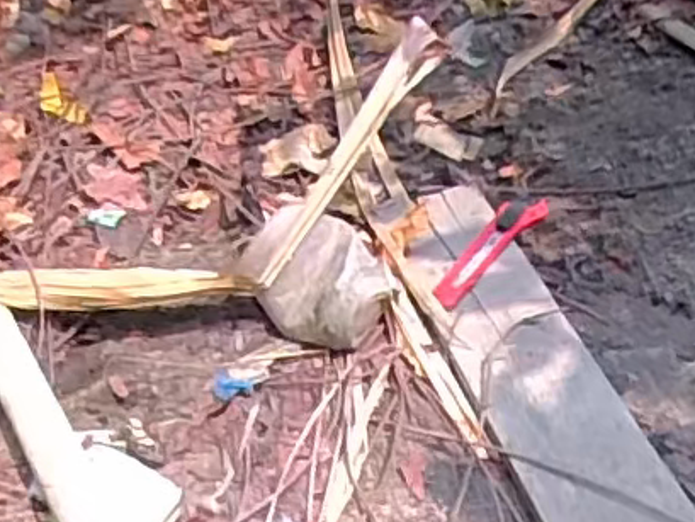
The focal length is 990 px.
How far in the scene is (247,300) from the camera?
80.5cm

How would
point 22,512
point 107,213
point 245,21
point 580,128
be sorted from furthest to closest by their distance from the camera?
point 245,21
point 580,128
point 107,213
point 22,512

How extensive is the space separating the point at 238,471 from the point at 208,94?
47.1 centimetres

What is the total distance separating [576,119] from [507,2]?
0.213 meters

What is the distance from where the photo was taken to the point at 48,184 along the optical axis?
0.920m

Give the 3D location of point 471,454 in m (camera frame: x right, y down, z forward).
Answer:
(0.087, 0.136, 0.695)

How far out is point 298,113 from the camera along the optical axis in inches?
39.59

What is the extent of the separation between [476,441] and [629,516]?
0.376 ft

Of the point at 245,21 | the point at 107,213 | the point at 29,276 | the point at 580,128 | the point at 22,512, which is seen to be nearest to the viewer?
the point at 22,512

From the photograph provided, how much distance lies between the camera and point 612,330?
774 mm

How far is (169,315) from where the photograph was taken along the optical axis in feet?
2.668

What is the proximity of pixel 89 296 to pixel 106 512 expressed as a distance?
18.6cm

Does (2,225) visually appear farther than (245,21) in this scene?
No

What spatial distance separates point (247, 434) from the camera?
28.42 inches

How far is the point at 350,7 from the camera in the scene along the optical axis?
113.7 centimetres

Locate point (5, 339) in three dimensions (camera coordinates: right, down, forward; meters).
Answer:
(-0.266, 0.061, 0.760)

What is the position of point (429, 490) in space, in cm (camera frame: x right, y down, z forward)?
(5.6, 15.8, 68.1)

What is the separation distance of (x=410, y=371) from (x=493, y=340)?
6.6 centimetres

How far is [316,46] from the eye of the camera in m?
1.085

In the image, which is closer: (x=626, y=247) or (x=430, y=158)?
(x=626, y=247)

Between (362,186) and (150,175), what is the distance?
0.670 feet

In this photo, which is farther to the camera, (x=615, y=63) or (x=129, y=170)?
(x=615, y=63)

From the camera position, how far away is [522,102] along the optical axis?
3.409ft
